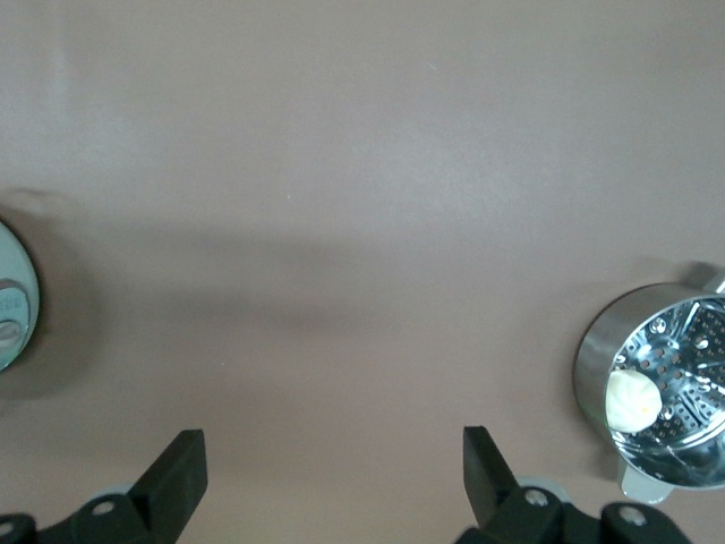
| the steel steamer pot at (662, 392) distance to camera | 23 in |
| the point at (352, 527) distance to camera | 24 in |
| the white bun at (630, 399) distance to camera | 21 in |
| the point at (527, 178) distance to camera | 21 in |
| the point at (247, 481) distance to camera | 24 in |
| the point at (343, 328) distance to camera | 23 in |
